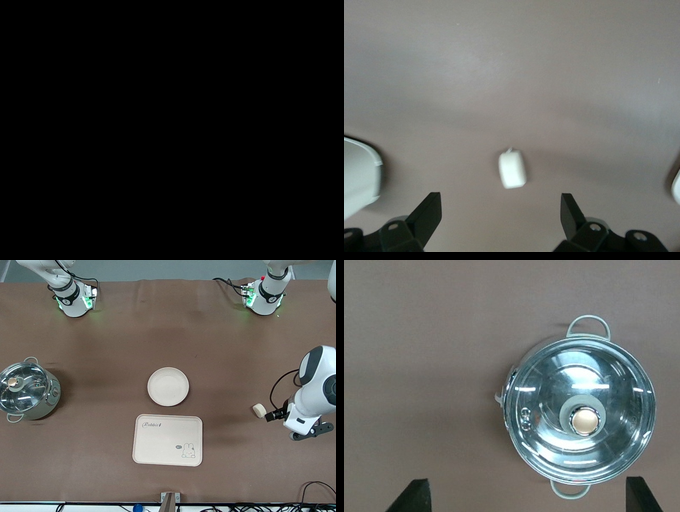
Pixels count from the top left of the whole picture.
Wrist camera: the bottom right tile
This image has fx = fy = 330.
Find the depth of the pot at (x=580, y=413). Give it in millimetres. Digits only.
473
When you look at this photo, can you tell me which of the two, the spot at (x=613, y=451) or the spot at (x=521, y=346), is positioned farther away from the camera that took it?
spot at (x=521, y=346)
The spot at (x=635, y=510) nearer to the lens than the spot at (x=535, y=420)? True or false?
true
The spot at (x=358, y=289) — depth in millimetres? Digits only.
657
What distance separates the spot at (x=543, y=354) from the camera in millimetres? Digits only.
534
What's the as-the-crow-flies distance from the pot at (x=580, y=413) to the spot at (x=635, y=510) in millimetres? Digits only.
345
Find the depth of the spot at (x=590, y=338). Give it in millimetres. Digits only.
511
